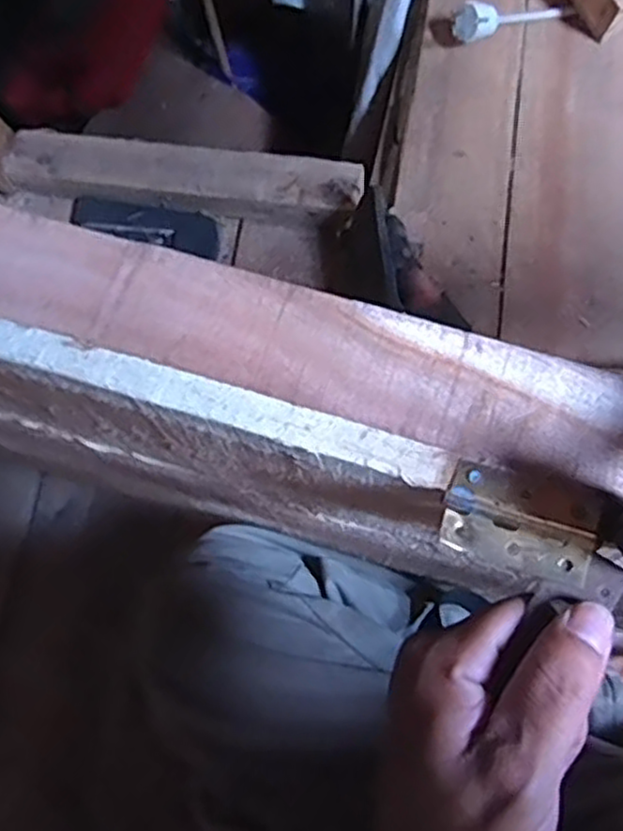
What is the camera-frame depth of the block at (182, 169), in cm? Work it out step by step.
Edge pixels: (0, 160), (360, 196)
Physical size across the line of sight ~ 35.7 cm
Apparent size = sqrt((360 - 0)**2 + (196 - 160)**2) = 362 px
Focal length ~ 740 px
Distance from the camera = focal length * physical size / apparent size = 740 * 35.7 / 362 = 73.0 cm
